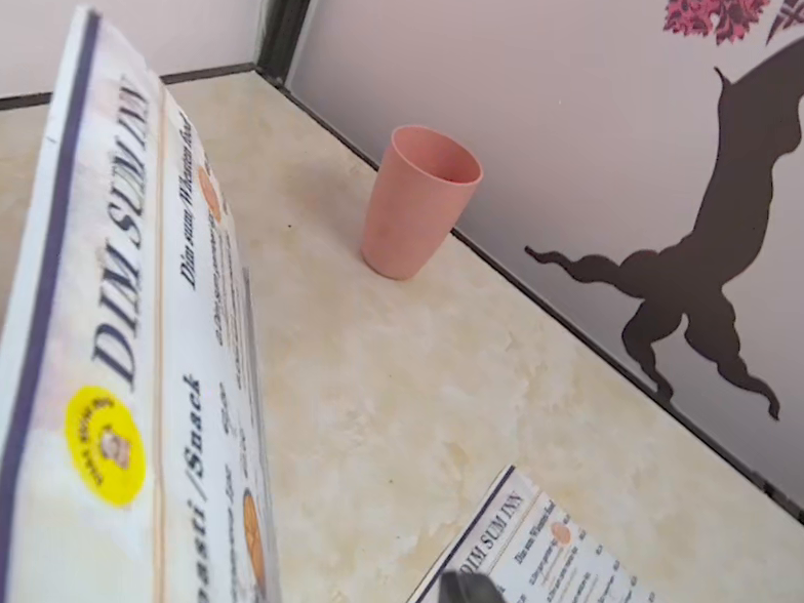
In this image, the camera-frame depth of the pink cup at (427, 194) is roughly 52 cm.
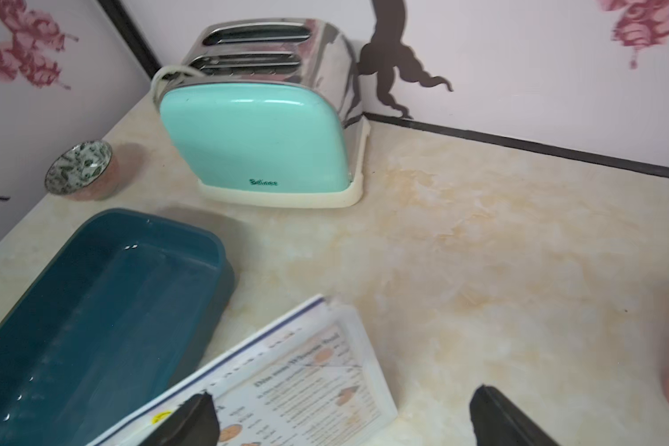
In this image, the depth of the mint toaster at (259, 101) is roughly 34 cm.
